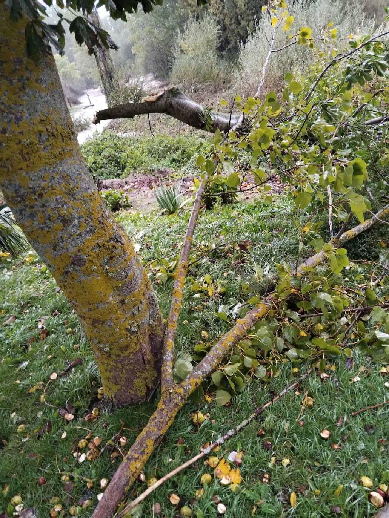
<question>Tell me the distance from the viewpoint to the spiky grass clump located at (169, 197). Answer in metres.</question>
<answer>~3.73 meters</answer>
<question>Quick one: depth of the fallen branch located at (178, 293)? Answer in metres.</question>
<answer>~1.74 meters</answer>
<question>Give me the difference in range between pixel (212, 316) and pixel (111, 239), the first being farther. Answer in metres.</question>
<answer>~0.55 meters</answer>
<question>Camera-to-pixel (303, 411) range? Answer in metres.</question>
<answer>~1.52 meters</answer>
